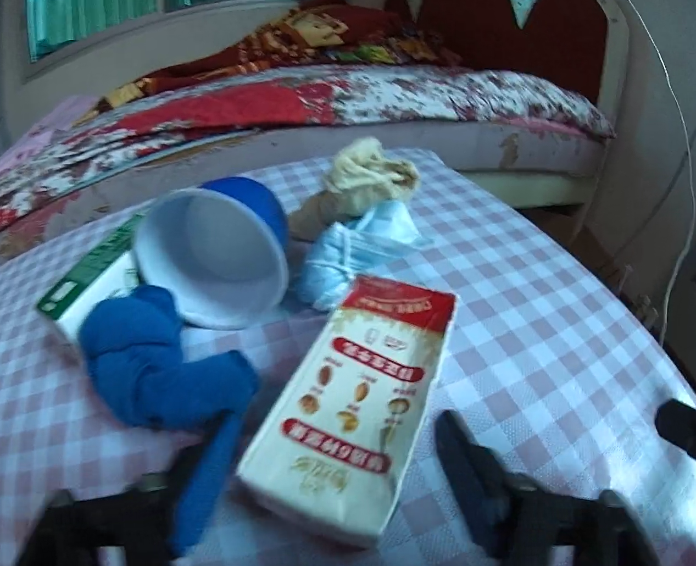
The camera is separated from the crumpled pale blue mask @ (355, 256) by 0.181 m.
The camera's distance to the pink checkered table @ (536, 306) comes out to 0.191 m.
The camera's distance to the blue paper cup @ (218, 256) comes out to 0.171 m.
Measured from the camera, the farther of the blue cloth wad @ (152, 366) and point (317, 544) is the blue cloth wad @ (152, 366).
Of point (120, 264) and point (327, 121), the one farther from the camera is point (327, 121).
The distance between the lens and the beige paper wad @ (372, 174) is 0.170 m.
Checking point (274, 492) against point (489, 391), the one with less depth is point (274, 492).
